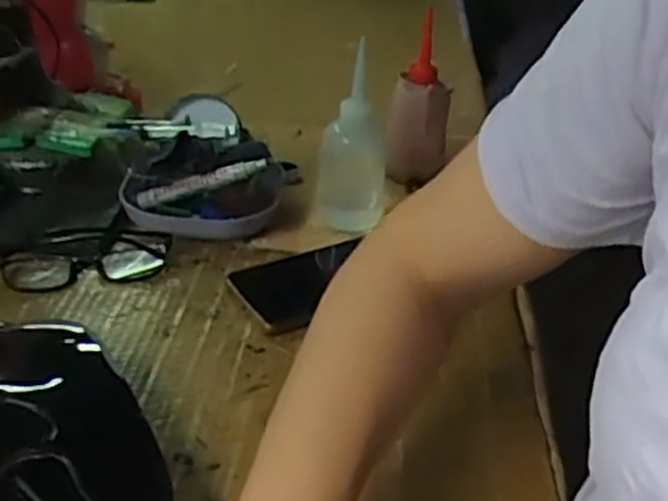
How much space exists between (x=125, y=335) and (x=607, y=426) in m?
0.389

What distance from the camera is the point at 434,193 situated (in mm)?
410

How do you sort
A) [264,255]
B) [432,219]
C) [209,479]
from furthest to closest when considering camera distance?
[264,255] → [209,479] → [432,219]

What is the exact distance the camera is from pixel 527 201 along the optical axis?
0.334 meters

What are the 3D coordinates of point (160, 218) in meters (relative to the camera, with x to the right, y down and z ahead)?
(-0.146, -0.027, 0.665)

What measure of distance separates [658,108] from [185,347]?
393mm

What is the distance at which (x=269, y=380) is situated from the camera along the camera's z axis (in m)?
0.541

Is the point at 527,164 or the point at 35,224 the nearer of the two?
the point at 527,164

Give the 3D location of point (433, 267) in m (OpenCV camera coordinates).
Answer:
(0.053, 0.009, 0.407)

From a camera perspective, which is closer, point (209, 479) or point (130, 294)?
point (209, 479)

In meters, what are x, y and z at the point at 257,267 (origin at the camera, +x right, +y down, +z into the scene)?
(-0.062, 0.014, 0.636)

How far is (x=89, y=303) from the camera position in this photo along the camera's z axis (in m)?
0.602

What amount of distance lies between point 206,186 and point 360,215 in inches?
5.89

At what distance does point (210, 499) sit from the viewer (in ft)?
1.489

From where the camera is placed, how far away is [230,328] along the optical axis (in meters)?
0.587

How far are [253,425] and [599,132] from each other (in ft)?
0.989

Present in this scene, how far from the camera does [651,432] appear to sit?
0.787 feet

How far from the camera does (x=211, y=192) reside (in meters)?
0.684

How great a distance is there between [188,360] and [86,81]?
560 mm

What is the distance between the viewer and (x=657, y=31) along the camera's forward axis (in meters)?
0.265

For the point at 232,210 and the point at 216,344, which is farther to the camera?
the point at 232,210

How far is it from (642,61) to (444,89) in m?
0.558

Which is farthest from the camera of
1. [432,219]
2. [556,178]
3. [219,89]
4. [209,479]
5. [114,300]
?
[219,89]
